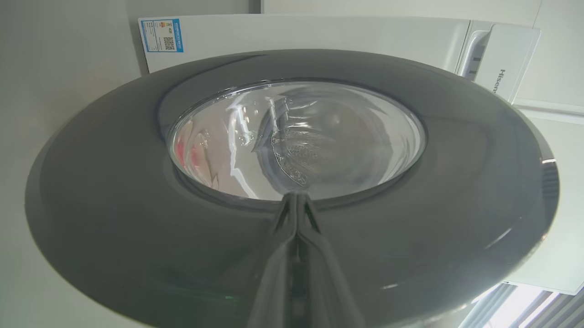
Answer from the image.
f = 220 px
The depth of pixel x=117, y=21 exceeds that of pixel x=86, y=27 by 6.2 cm.
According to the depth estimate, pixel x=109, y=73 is 45.9 cm from the camera.
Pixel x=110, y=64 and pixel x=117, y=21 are 10.0 cm apart.
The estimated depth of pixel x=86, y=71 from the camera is 41.2 cm.
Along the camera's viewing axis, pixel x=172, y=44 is 48.8 cm out.
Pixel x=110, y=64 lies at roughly 45.9 cm from the camera.
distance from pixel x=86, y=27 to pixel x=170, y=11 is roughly 16.6 cm
